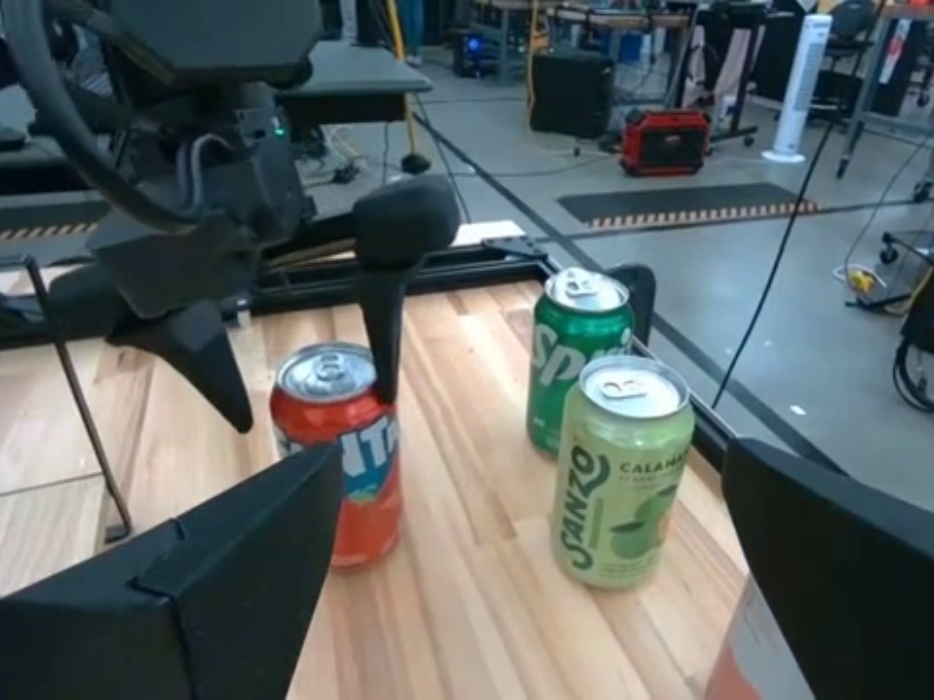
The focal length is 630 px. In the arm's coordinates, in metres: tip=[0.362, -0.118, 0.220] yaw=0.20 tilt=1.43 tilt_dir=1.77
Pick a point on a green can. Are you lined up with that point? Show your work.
Green can: at (627, 411)
Going straight down, the gripper lands: below the image
Error right in the image ≈ 0.061 m
Error up in the image ≈ 0.163 m
Image right, in the arm's axes = (cos(yaw), sin(yaw)) = (cos(0.20), sin(0.20)) = (0.980, 0.199)
Image up, in the arm's axes = (-sin(yaw), cos(yaw)) = (-0.199, 0.980)
Move = error right × image right + error up × image up = 0.061 × (0.980, 0.199) + 0.163 × (-0.199, 0.980) = (0.027, 0.172) m
Goal = tip + move = (0.362, -0.118) + (0.027, 0.172) = (0.389, 0.054) m
Distance to move = √(0.027² + 0.172²) = 0.174 m
Lined up (within 0.02 m)? 0.174 ≥ 0.02, so no
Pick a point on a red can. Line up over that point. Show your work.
Red can: at (327, 409)
Going straight down, the gripper lands: below the image
Error right in the image ≈ -0.083 m
Error up in the image ≈ 0.166 m
Image right, in the arm's axes = (cos(yaw), sin(yaw)) = (cos(0.20), sin(0.20)) = (0.980, 0.199)
Image up, in the arm's axes = (-sin(yaw), cos(yaw)) = (-0.199, 0.980)
Move = error right × image right + error up × image up = -0.083 × (0.980, 0.199) + 0.166 × (-0.199, 0.980) = (-0.114, 0.146) m
Goal = tip + move = (0.362, -0.118) + (-0.114, 0.146) = (0.248, 0.028) m
Distance to move = √((-0.114)² + 0.146²) = 0.185 m
Already lined up (within 0.02 m)? 0.185 ≥ 0.02, so no
